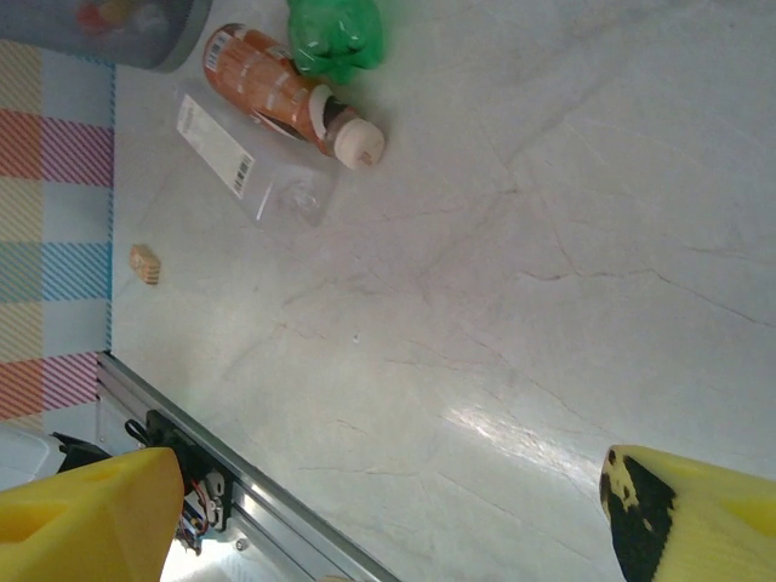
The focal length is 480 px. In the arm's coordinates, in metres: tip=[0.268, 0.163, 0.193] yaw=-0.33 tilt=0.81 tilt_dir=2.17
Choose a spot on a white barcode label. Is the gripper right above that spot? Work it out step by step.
White barcode label: pixel (221, 148)
Spot straight below the gripper: (631, 359)
Offset right in the picture ≈ -0.271 m
Offset up in the picture ≈ 0.147 m
Picture right, in the arm's axes = (cos(yaw), sin(yaw)) = (cos(-0.33), sin(-0.33)) = (0.946, -0.324)
Picture up, in the arm's axes = (-sin(yaw), cos(yaw)) = (0.324, 0.946)
Move = offset right × picture right + offset up × picture up = -0.271 × (0.946, -0.324) + 0.147 × (0.324, 0.946) = (-0.209, 0.227) m
Goal = tip + move = (0.268, 0.163) + (-0.209, 0.227) = (0.059, 0.390) m
Length of the move = √((-0.209)² + 0.227²) = 0.309 m
Lined up (within 0.02 m)? 0.309 ≥ 0.02, so no
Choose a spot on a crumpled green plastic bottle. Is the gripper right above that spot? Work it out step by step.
Crumpled green plastic bottle: pixel (335, 30)
Spot straight below the gripper: (631, 359)
Offset right in the picture ≈ -0.150 m
Offset up in the picture ≈ 0.195 m
Picture right, in the arm's axes = (cos(yaw), sin(yaw)) = (cos(-0.33), sin(-0.33)) = (0.946, -0.324)
Picture up, in the arm's axes = (-sin(yaw), cos(yaw)) = (0.324, 0.946)
Move = offset right × picture right + offset up × picture up = -0.150 × (0.946, -0.324) + 0.195 × (0.324, 0.946) = (-0.079, 0.233) m
Goal = tip + move = (0.268, 0.163) + (-0.079, 0.233) = (0.189, 0.396) m
Length of the move = √((-0.079)² + 0.233²) = 0.246 m
Lined up (within 0.02 m)? 0.246 ≥ 0.02, so no
